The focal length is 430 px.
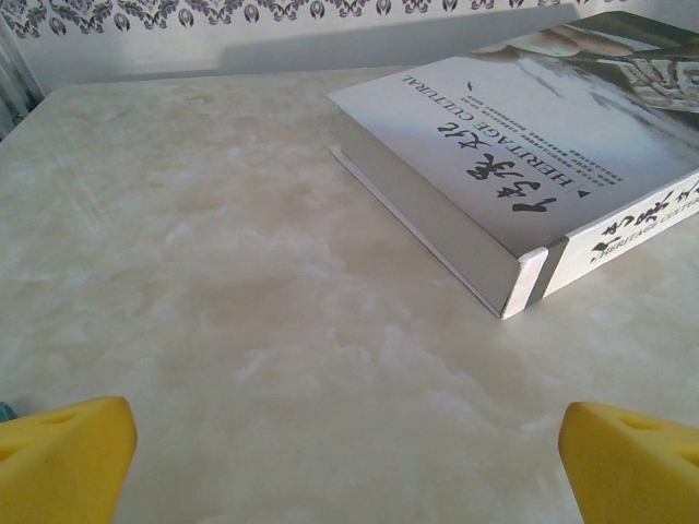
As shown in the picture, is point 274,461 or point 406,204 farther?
point 406,204

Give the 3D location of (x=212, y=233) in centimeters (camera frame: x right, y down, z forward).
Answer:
(-7.5, -1.9, 24.9)

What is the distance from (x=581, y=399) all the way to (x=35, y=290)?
26.7cm

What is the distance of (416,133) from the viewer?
9.22 inches

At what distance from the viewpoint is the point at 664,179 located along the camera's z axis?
0.20 m

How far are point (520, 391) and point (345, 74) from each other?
316 millimetres

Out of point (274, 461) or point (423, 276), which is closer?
point (274, 461)

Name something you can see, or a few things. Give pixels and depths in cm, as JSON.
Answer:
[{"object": "book", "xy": [524, 164], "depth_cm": 21.1}]

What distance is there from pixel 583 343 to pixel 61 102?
444 millimetres

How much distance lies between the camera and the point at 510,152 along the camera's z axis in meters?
0.22

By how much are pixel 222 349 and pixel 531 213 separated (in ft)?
0.49

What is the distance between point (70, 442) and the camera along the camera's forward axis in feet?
0.24

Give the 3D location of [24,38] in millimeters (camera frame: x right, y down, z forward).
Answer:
(-295, -211, 395)

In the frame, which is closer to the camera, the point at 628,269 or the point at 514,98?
the point at 628,269

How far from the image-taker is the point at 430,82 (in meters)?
0.28

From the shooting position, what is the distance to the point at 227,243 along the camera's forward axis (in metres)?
0.24

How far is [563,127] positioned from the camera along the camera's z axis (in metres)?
0.23

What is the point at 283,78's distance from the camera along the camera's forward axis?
1.275ft
